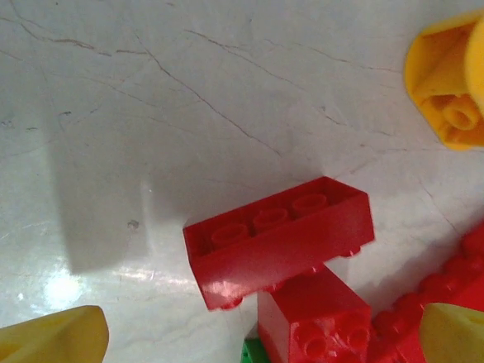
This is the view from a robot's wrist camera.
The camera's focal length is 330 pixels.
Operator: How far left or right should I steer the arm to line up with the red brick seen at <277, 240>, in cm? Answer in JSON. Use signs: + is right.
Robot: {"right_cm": 0.5}
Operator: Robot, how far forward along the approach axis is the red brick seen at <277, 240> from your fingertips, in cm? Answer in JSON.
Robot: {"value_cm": 2.1}
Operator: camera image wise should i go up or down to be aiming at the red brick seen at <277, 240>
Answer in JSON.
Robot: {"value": "up"}
